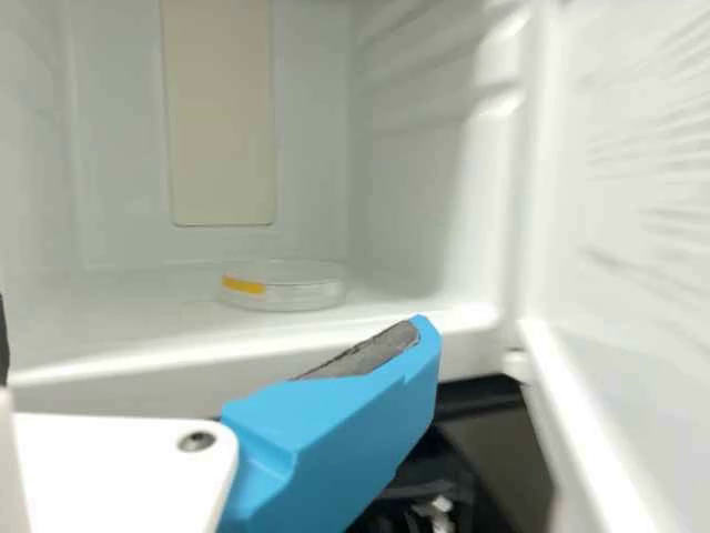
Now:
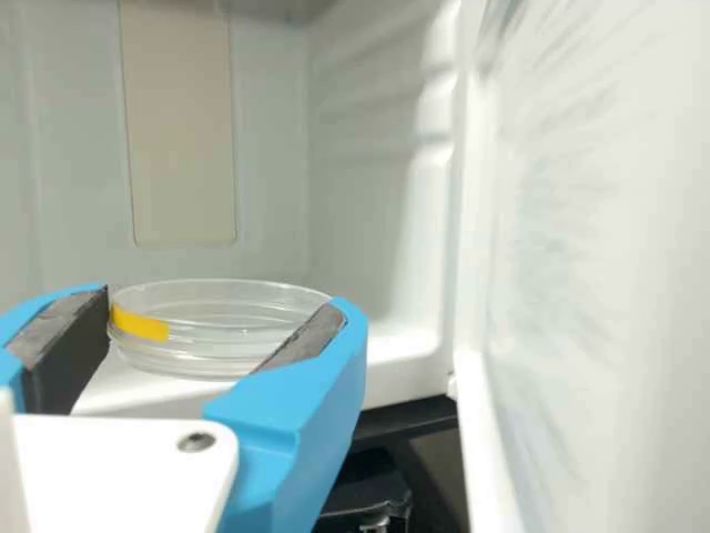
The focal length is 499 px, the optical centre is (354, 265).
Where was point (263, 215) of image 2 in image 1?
[300, 193]
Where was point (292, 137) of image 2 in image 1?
[333, 110]
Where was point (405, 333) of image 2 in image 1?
[458, 308]
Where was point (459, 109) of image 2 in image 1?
[530, 49]
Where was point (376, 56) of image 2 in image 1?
[430, 10]
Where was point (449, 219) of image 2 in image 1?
[515, 175]
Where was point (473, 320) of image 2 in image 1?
[540, 290]
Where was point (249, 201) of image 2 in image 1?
[286, 177]
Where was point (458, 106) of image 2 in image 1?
[529, 46]
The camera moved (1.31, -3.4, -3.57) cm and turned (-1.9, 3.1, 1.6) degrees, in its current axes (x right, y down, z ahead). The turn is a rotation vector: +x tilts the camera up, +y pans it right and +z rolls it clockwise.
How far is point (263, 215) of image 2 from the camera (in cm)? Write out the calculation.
Same point in image 1: (300, 193)
Lens distortion: small
Corrected for the turn = (300, 193) rotated by (1.9, -3.1, -1.6) degrees = (270, 177)
Disparity in y = 177 - 215 = -38 px
Pixels from centre = 177 - 265 = -88 px
Depth = (focal length * move down - pixels from centre * move ahead) / disparity = (499 * (-3.4) - (-88) * (-3.57)) / (-38) = (-1696.6 - 314.16) / (-38) = -2010.76 / (-38) = 52.9 cm
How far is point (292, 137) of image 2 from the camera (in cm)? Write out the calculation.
Same point in image 1: (333, 110)
Lens distortion: small
Corrected for the turn = (333, 110) rotated by (1.9, -3.1, -1.6) degrees = (301, 92)
Disparity in y = 92 - 137 = -45 px
Pixels from centre = 92 - 265 = -173 px
Depth = (focal length * move down - pixels from centre * move ahead) / disparity = (499 * (-3.4) - (-173) * (-3.57)) / (-45) = (-1696.6 - 617.61) / (-45) = -2314.21 / (-45) = 51.4 cm
